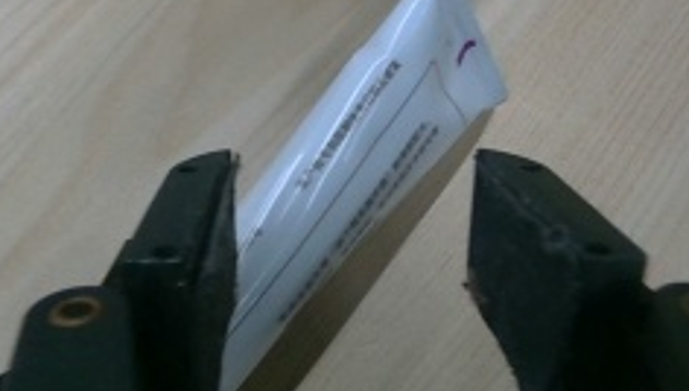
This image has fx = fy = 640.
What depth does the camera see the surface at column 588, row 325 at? 74 mm
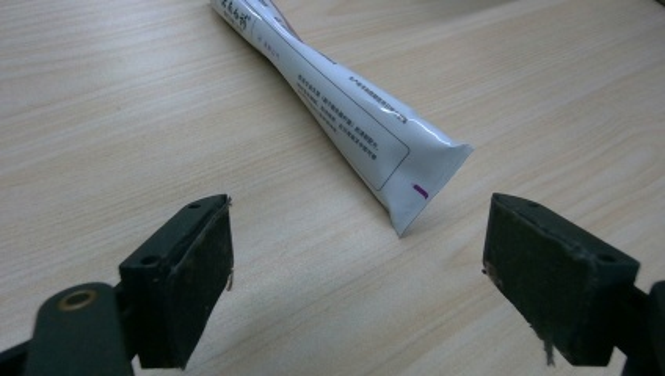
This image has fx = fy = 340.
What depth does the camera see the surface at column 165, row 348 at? 64 mm
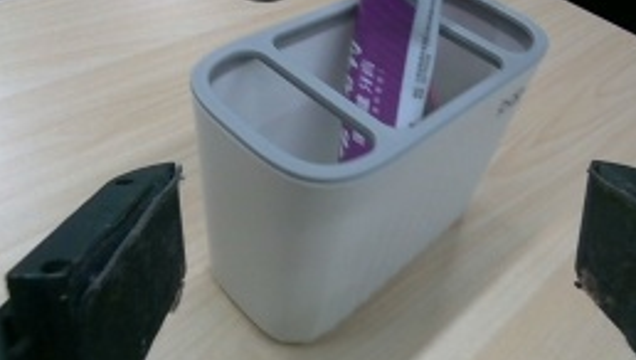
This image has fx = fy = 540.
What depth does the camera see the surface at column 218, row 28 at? 410 mm
